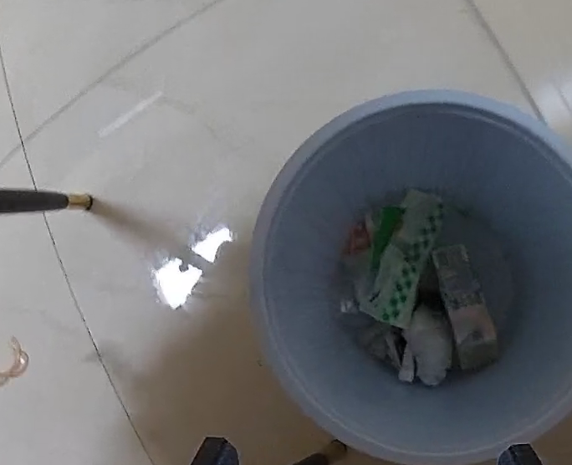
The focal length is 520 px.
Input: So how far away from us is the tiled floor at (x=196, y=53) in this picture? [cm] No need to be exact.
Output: around 72cm
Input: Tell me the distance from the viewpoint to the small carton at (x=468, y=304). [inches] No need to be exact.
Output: around 21in
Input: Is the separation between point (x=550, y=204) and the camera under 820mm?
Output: yes
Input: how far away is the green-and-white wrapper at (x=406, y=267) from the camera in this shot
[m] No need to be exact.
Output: around 0.55m
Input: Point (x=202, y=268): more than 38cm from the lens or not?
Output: yes
